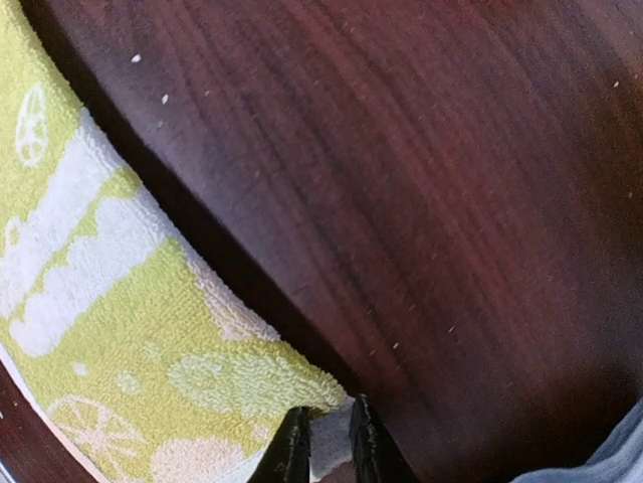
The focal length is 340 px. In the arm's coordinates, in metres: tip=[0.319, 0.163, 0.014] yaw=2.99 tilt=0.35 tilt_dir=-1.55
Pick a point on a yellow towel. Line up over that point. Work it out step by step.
Yellow towel: at (157, 377)
Where the gripper would land: (332, 422)
Error right in the picture ≈ -0.056 m
Error up in the picture ≈ 0.010 m
Picture right, in the arm's axes = (cos(yaw), sin(yaw)) = (cos(2.99), sin(2.99)) = (-0.989, 0.151)
Picture up, in the arm's axes = (-sin(yaw), cos(yaw)) = (-0.151, -0.989)
Move = error right × picture right + error up × picture up = -0.056 × (-0.989, 0.151) + 0.010 × (-0.151, -0.989) = (0.054, -0.018) m
Goal = tip + move = (0.319, 0.163) + (0.054, -0.018) = (0.373, 0.145) m
Length of the move = √(0.054² + (-0.018)²) = 0.057 m
Lined up to begin with (within 0.02 m)? 0.057 ≥ 0.02, so no
